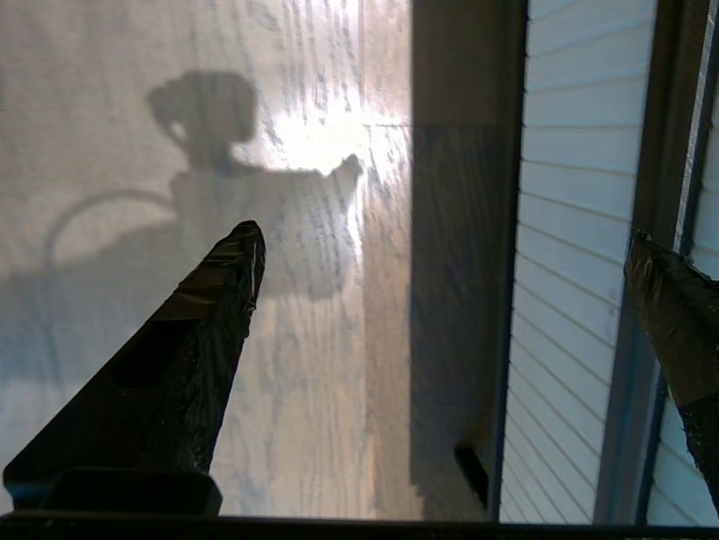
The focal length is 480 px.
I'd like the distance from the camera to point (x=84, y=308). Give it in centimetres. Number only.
41.6
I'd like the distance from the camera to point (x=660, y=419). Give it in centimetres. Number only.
19.2
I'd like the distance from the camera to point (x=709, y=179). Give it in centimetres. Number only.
16.0
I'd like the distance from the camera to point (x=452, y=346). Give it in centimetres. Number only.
47.3
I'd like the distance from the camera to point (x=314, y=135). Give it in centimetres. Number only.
40.6
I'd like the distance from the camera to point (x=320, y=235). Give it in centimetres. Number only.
42.8
